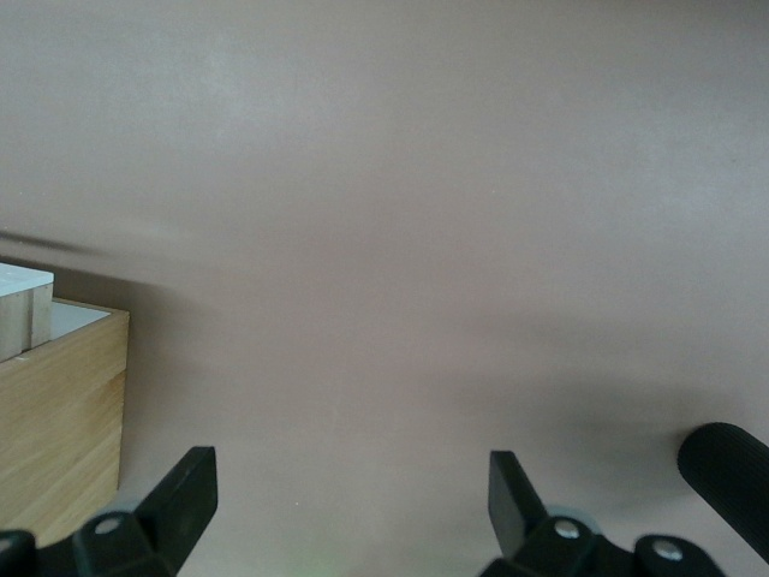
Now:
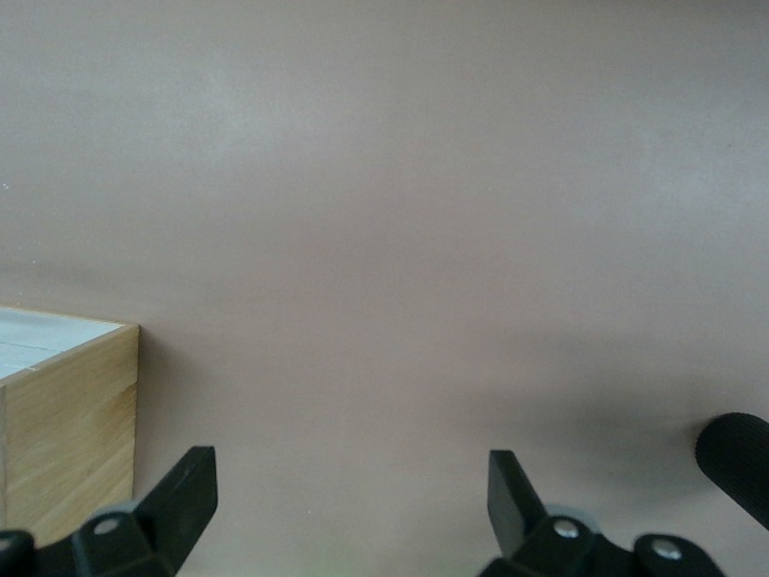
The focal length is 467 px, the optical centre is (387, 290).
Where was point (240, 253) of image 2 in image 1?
[237, 243]
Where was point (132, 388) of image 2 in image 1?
[121, 376]
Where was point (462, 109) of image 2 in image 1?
[470, 109]
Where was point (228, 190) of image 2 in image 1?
[227, 179]
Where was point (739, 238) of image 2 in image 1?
[736, 253]
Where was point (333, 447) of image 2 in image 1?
[323, 441]
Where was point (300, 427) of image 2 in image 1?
[291, 420]
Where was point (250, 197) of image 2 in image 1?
[249, 187]
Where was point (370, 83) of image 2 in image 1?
[378, 76]
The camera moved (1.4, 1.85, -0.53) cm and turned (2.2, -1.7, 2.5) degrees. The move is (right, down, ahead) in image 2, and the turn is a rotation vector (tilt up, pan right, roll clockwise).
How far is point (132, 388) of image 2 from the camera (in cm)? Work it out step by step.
In image 1: (121, 376)
Lens distortion: small
With the camera's turn undone = (121, 376) rotated by (-2.2, 1.7, -2.5) degrees = (141, 404)
Disparity in y = 404 - 388 = 16 px
Pixels from centre = 404 - 290 = 114 px
Depth = (focal length · move down - pixels from centre · move ahead) / disparity = (467 · 1.85 - 114 · (-0.53)) / 16 = (863.95 - (-60.42)) / 16 = 924.37 / 16 = 57.8 cm
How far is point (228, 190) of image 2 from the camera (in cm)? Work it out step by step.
In image 1: (227, 179)
Lens distortion: small
With the camera's turn undone = (227, 179) rotated by (-2.2, 1.7, -2.5) degrees = (239, 205)
Disparity in y = 205 - 190 = 15 px
Pixels from centre = 205 - 290 = -85 px
Depth = (focal length · move down - pixels from centre · move ahead) / disparity = (467 · 1.85 - (-85) · (-0.53)) / 15 = (863.95 - 45.05) / 15 = 818.9 / 15 = 54.6 cm
